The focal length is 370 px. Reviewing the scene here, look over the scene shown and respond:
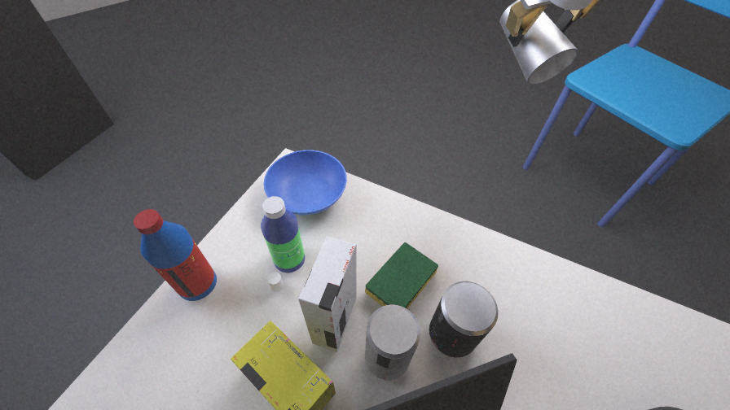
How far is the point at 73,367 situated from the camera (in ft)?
3.744

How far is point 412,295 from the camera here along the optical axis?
580mm

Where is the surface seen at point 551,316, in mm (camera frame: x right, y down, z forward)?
(297, 178, 590)

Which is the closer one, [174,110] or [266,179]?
[266,179]

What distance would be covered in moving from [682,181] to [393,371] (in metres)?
1.820

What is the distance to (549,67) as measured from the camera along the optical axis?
0.565m

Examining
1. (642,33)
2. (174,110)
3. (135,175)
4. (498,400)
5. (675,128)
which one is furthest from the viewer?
(174,110)

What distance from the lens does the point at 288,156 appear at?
28.96 inches

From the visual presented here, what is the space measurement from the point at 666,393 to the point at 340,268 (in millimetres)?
499

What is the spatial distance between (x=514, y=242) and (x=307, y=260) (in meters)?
0.372

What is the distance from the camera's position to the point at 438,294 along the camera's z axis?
1.999 ft

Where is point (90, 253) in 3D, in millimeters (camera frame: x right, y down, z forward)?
(-1017, 179, 1377)

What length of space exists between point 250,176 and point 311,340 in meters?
1.192

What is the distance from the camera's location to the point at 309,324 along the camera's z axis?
1.604 ft

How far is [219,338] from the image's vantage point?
1.842 feet

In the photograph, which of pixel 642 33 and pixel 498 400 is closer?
pixel 498 400

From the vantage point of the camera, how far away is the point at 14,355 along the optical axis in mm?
1158
